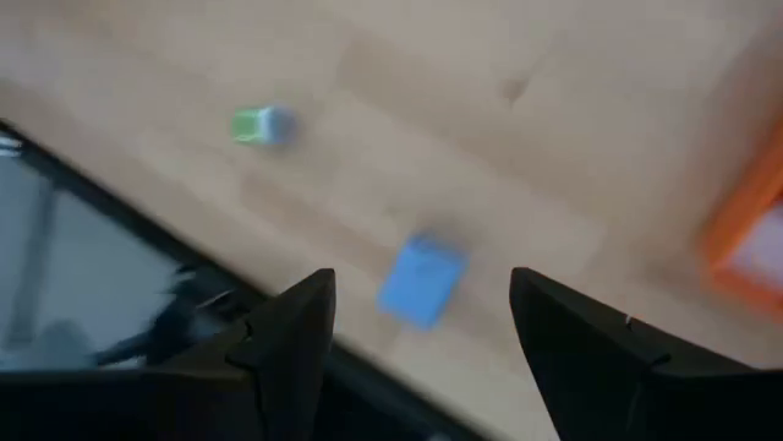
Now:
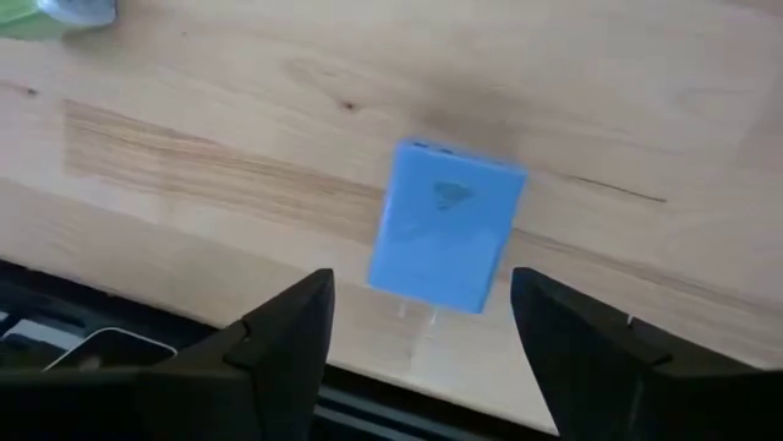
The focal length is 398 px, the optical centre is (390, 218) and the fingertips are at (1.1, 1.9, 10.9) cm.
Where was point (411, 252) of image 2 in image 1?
[401, 290]
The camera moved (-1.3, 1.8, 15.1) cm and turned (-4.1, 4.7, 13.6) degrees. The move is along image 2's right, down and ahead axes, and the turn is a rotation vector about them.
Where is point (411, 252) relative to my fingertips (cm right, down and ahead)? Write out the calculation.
Same point in image 1: (401, 290)
Lens distortion: small
Without the rotation = (401, 290) rotated by (4.1, -4.7, -13.6) degrees = (382, 260)
Parallax in x = 382 − 411 = -29 px
Pixels from centre = 382 − 390 = -8 px
Depth = (focal length × move right − pixels from centre × move ahead) ÷ parallax = (398 × (-1.3) − (-8) × 15.1) ÷ (-29) = (-517.4 − (-120.8)) ÷ (-29) = -396.6 ÷ (-29) = 13.7 cm
Right of the camera = (x − centre x) × depth ÷ focal length = (411 − 390) × 13.7 ÷ 398 = 0.7 cm
Down from the camera = (y − centre y) × depth ÷ focal length = (252 − 218) × 13.7 ÷ 398 = 1.2 cm
From the fingertips = (right, down, depth) − fingertips = (0.7, 1.2, 13.7) − (1.1, 1.9, 10.9) = (-0.4, -0.7, 2.8) cm
If I closed now, would that point be between the fingertips? no
